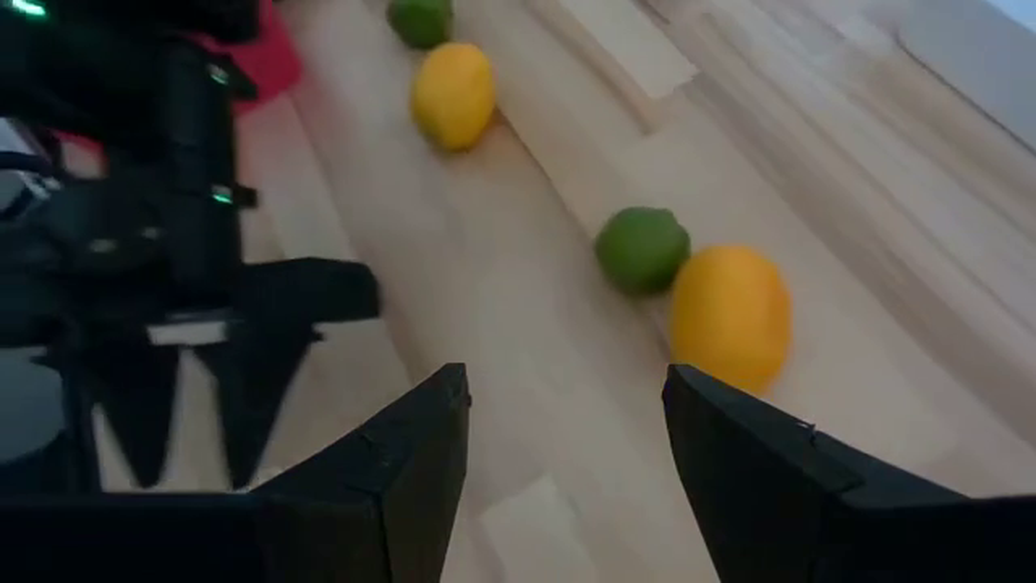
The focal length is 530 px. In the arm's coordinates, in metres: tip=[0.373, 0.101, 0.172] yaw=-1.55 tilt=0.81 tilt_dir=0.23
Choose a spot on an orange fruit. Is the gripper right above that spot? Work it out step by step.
Orange fruit: at (730, 311)
Going straight down, the gripper lands at: (619, 473)
Gap right in the image ≈ 0.056 m
Gap up in the image ≈ 0.064 m
Image right, in the arm's axes = (cos(yaw), sin(yaw)) = (cos(-1.55), sin(-1.55)) = (0.021, -1.000)
Image up, in the arm's axes = (-sin(yaw), cos(yaw)) = (1.000, 0.021)
Move = gap right · image right + gap up · image up = 0.056 · (0.021, -1.000) + 0.064 · (1.000, 0.021) = (0.065, -0.055) m
New position = tip + move = (0.373, 0.101) + (0.065, -0.055) = (0.438, 0.046) m
Distance to move = √(0.065² + (-0.055)²) = 0.085 m
Lined up (within 0.02 m)? 0.085 ≥ 0.02, so no
